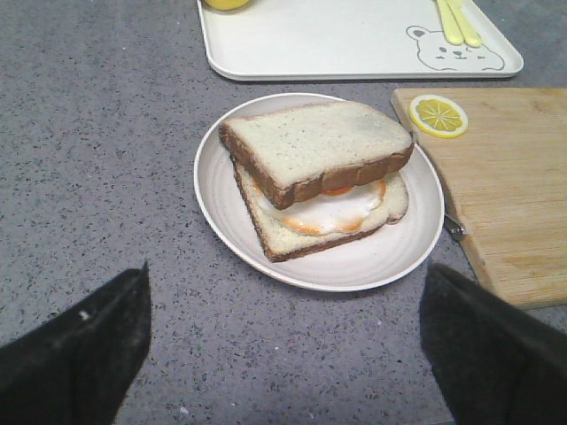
(1) To nest the sandwich onto the lemon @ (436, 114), which horizontal direction must the sandwich move as the camera sees it: right or left?
Solution: right
(2) Would it be false to say the lemon is to the right of the sandwich from the camera's view?
Solution: no
